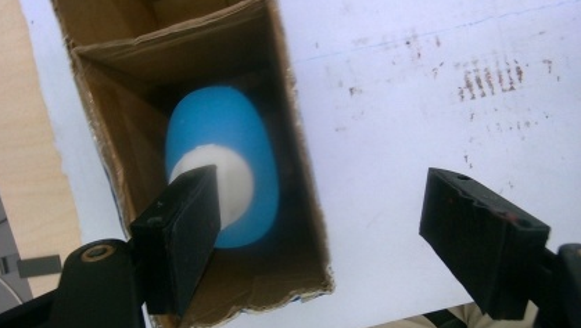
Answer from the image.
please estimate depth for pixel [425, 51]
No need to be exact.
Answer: Looks like 322 mm.
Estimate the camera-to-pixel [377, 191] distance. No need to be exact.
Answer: 328 mm, roughly.
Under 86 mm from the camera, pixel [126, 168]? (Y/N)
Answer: N
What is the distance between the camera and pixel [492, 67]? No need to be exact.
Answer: 329 mm from the camera.
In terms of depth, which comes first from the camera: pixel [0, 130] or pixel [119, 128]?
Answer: Closer: pixel [119, 128]
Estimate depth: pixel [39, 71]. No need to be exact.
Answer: Looks like 303 mm.
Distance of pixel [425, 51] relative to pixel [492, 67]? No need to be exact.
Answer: Estimated: 80 mm.
